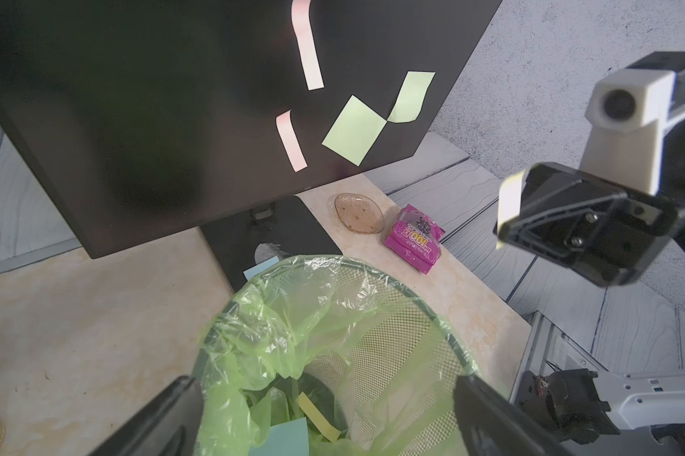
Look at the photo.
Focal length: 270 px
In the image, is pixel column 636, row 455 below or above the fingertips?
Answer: below
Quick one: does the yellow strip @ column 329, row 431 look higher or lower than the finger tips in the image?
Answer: lower
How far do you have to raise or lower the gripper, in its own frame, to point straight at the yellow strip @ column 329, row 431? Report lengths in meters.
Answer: down 0.327 m
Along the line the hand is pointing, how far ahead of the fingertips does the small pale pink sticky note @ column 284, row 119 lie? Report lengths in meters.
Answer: 0.269 m
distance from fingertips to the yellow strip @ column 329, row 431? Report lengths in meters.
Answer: 0.360 m
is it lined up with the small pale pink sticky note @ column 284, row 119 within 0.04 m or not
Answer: no
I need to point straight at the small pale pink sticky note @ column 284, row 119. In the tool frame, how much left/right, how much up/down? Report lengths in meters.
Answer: left 0.035 m / up 0.046 m
